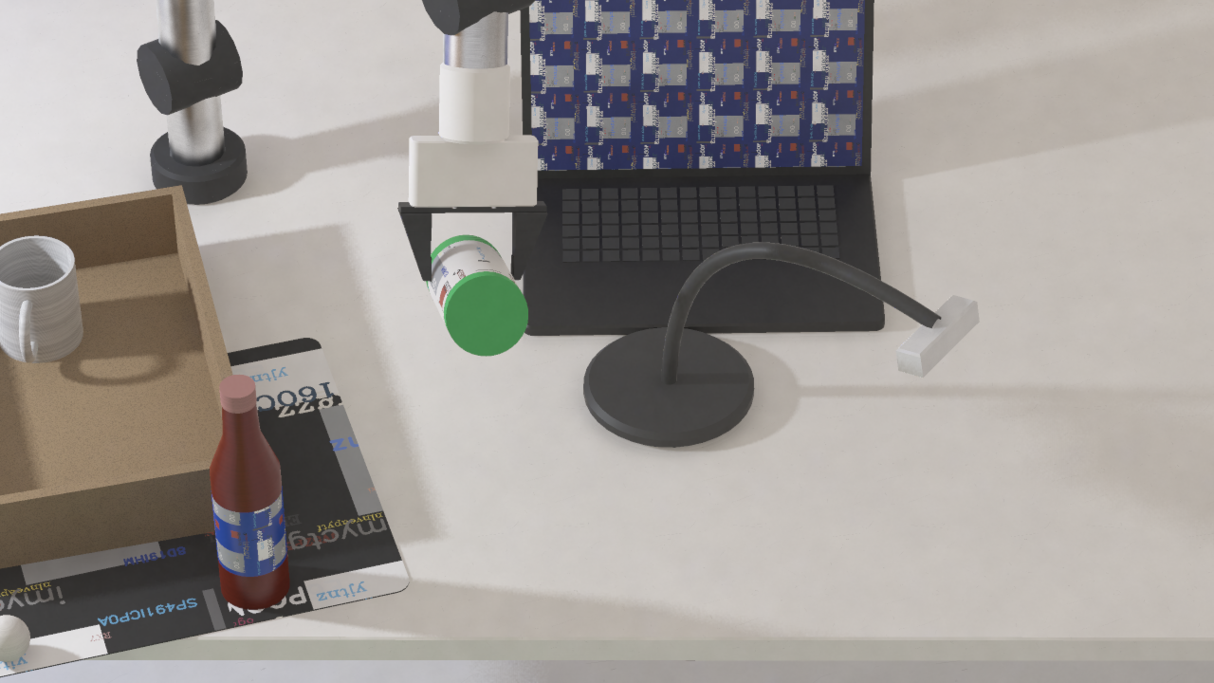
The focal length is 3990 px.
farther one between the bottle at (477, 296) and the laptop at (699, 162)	The laptop
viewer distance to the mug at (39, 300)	3.65m
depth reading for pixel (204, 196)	3.87m
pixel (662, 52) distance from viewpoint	3.83m
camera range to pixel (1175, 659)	3.43m
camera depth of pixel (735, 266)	3.78m
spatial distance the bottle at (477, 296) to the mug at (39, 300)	0.53m
